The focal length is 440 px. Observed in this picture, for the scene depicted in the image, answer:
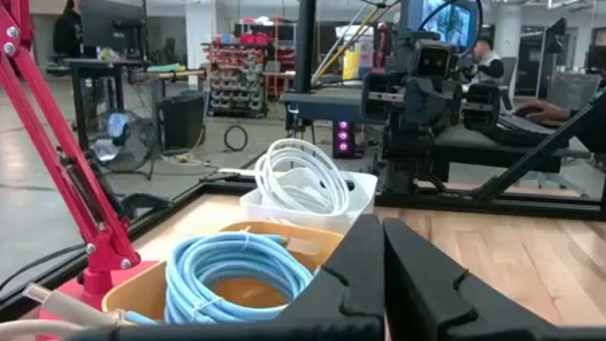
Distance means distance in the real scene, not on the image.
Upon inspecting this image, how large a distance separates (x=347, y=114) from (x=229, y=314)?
51.0 centimetres

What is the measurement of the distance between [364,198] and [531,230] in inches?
7.88

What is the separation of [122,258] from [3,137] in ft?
13.73

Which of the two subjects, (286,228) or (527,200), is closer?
(286,228)

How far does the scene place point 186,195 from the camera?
1.996 feet

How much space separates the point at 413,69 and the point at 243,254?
0.32 m

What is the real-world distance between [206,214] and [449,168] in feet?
1.26

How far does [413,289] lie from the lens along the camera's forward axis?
2.87 inches

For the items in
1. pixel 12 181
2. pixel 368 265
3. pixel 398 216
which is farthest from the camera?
pixel 12 181

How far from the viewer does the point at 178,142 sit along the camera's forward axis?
3284mm

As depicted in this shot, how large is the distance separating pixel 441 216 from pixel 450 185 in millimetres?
100

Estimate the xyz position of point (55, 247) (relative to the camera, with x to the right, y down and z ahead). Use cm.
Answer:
(-113.7, 35.6, 213.4)

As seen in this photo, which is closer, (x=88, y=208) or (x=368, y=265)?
(x=368, y=265)

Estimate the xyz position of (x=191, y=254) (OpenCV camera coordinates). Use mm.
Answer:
(-78, 60, 321)

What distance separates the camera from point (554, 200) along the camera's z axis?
54.8 cm

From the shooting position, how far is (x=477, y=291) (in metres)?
0.07

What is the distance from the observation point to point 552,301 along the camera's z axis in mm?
368

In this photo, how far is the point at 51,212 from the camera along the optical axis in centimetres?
249.0

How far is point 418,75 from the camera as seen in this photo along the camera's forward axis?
52.7 cm

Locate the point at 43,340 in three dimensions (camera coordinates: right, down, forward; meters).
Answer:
(-0.132, 0.087, 0.238)

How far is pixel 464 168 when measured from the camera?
0.69 m

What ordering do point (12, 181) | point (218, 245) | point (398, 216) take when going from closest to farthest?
point (218, 245)
point (398, 216)
point (12, 181)

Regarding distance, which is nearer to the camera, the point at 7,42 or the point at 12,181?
the point at 7,42
